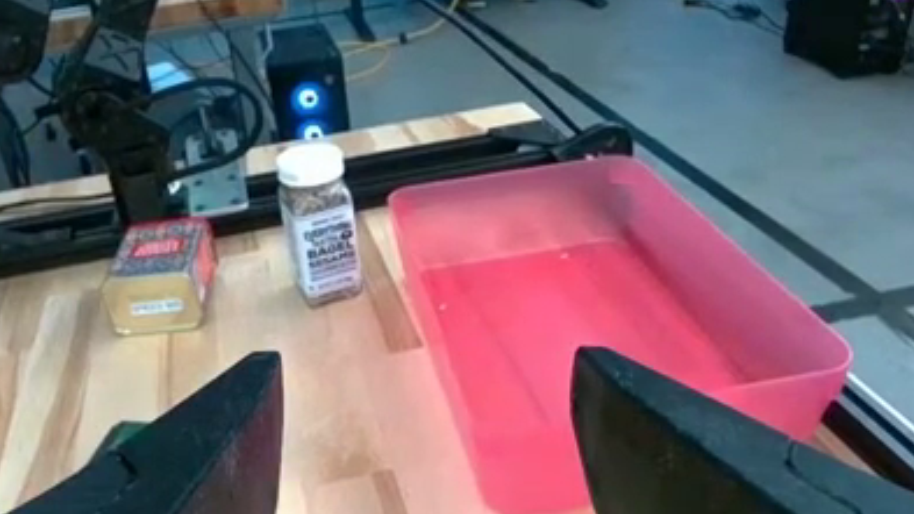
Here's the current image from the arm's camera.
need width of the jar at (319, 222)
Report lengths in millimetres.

about 50 mm

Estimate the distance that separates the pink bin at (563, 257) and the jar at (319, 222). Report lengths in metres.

about 0.205 m

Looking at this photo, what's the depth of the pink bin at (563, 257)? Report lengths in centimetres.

about 60.2 cm

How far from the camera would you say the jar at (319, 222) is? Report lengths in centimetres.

about 52.3 cm

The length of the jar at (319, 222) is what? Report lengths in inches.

about 4.6 in

